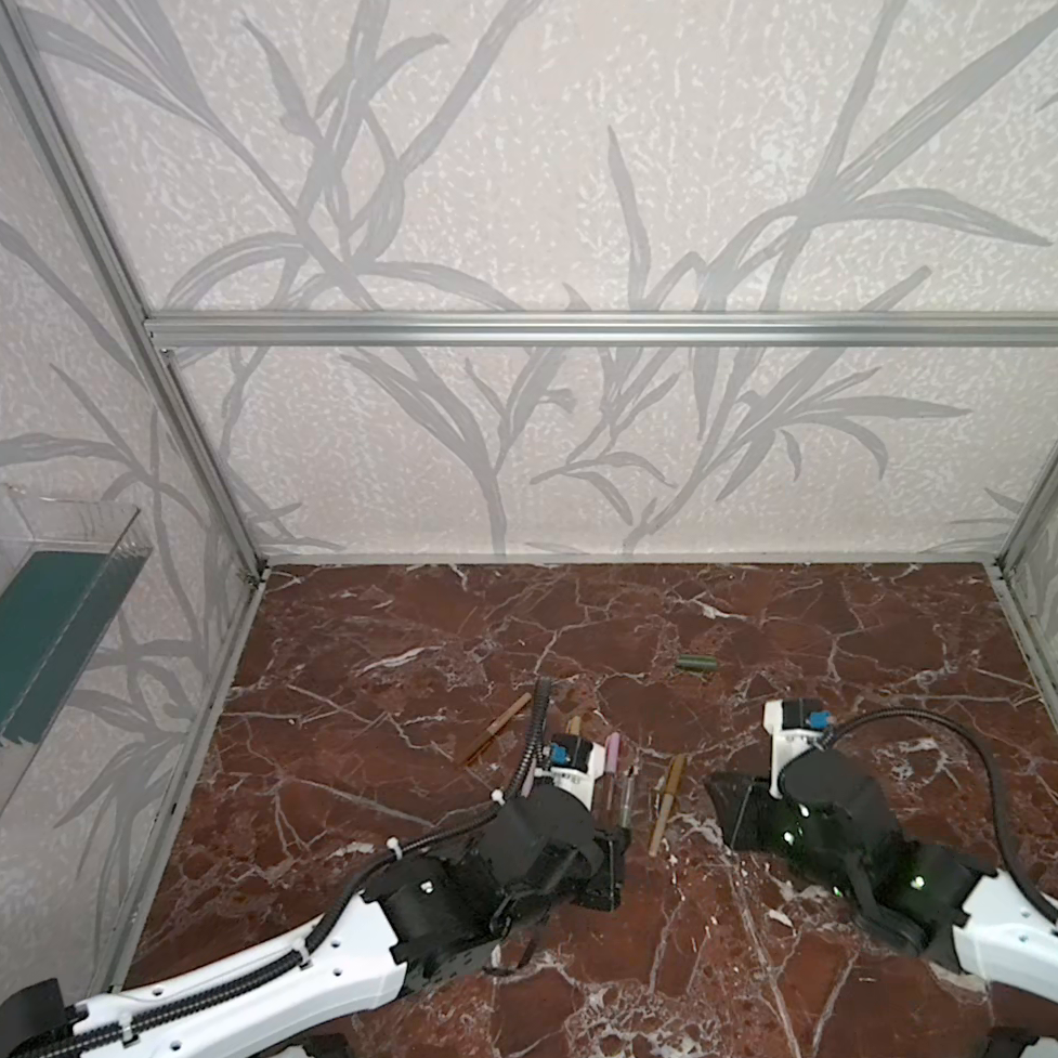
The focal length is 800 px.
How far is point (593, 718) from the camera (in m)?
1.059
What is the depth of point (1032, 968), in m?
0.534
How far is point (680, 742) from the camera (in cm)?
103.7
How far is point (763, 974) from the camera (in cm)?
84.9
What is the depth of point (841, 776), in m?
0.613
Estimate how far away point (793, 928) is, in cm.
88.2
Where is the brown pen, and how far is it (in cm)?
(520, 703), 107.1 cm
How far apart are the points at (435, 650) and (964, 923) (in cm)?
77.3
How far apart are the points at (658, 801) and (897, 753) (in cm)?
31.8
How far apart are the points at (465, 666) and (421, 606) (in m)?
0.140
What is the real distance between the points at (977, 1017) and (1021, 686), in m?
0.462
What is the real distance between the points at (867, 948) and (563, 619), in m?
0.582
